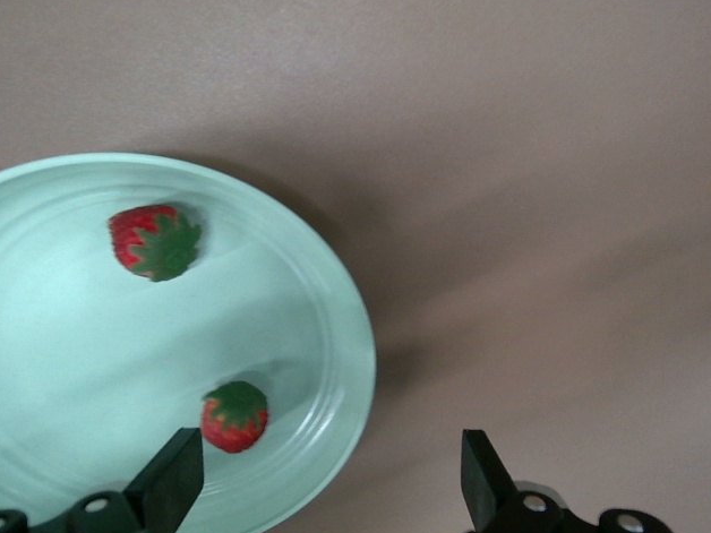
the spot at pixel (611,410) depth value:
27.3 centimeters
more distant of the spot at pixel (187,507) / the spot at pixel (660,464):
the spot at pixel (660,464)
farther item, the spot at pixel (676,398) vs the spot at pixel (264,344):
the spot at pixel (676,398)
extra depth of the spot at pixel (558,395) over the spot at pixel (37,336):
6.7 centimeters
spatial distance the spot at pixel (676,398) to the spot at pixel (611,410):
4.7 centimeters
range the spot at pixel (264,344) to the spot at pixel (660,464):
28.6 centimeters
